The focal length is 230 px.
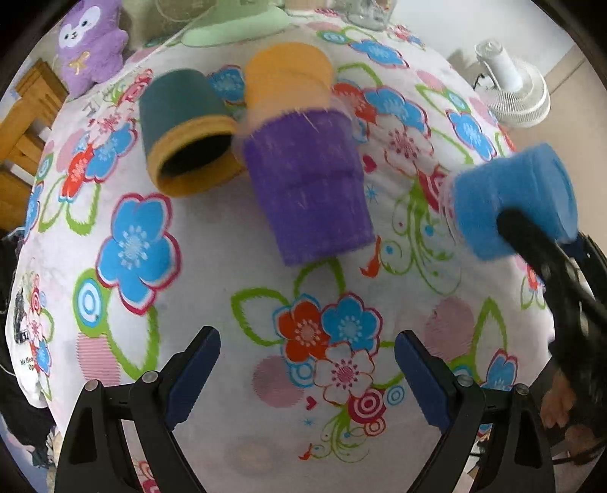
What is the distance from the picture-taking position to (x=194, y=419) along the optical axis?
0.411 ft

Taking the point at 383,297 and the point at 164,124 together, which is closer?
the point at 164,124

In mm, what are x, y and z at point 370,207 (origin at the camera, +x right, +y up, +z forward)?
(48, 42, 164)

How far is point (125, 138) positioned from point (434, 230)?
0.305 meters

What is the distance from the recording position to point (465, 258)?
6.54 inches

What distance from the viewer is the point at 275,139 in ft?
0.319

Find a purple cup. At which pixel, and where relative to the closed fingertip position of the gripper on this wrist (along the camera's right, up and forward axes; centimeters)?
(311, 190), offset (0.3, 6.8, -3.0)

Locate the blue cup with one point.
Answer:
[512,197]

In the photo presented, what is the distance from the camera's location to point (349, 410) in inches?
5.41

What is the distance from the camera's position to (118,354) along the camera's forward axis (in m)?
0.126

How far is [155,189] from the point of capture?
0.497ft

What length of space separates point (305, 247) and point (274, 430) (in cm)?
12.6

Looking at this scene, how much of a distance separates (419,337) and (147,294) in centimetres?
19.9

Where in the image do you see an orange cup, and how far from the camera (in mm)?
[285, 76], 110 mm

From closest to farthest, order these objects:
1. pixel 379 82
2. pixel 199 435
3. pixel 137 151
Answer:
pixel 199 435, pixel 137 151, pixel 379 82

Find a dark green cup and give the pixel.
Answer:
(182,129)

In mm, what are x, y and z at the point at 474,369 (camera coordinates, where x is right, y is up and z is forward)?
(150, -94, 150)

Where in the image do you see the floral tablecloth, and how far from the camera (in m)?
(342, 334), 0.147 m

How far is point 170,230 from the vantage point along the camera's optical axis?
147mm

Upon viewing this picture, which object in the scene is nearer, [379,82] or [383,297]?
[383,297]

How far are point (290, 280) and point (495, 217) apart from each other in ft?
0.427

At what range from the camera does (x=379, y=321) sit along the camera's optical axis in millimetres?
150
